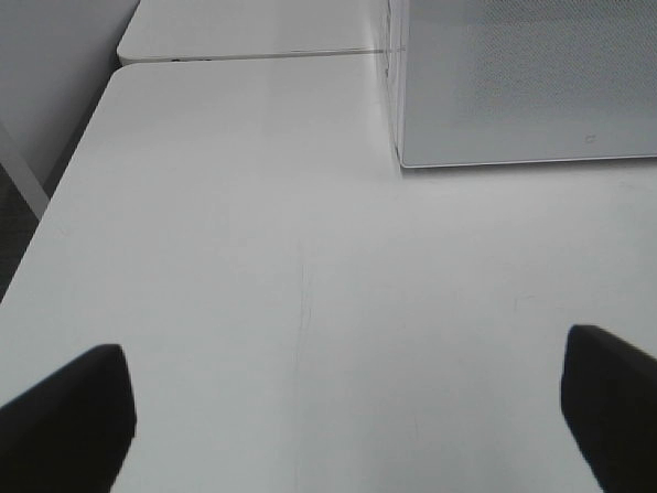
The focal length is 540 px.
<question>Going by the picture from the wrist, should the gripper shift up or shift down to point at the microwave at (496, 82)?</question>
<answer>up</answer>
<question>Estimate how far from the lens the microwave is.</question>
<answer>roughly 18.1 inches</answer>
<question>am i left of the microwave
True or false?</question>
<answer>true</answer>
